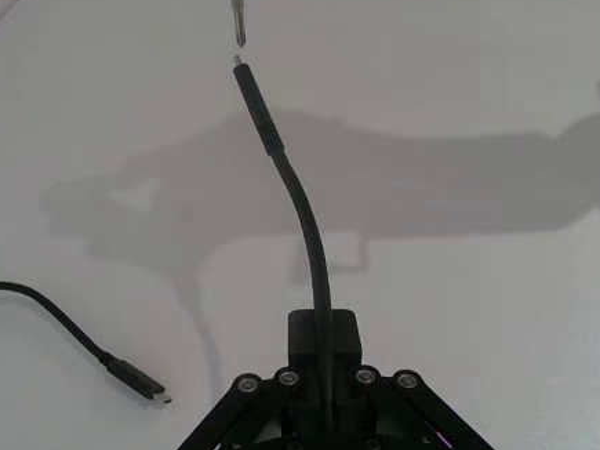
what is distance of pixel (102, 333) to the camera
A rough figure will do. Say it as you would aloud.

twenty-seven centimetres

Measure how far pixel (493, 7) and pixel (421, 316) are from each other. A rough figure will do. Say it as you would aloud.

twenty-eight centimetres

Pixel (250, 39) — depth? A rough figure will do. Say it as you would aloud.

forty-one centimetres

